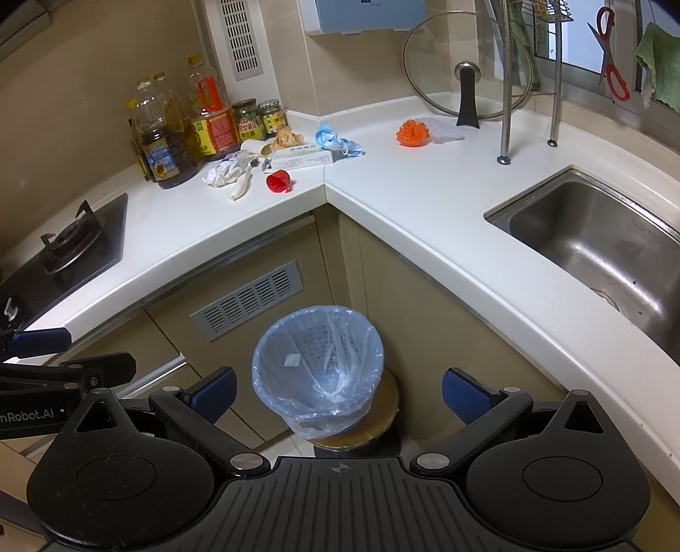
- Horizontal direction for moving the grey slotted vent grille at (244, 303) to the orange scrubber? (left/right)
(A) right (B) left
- (A) right
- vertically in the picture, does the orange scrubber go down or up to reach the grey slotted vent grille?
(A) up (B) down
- (B) down
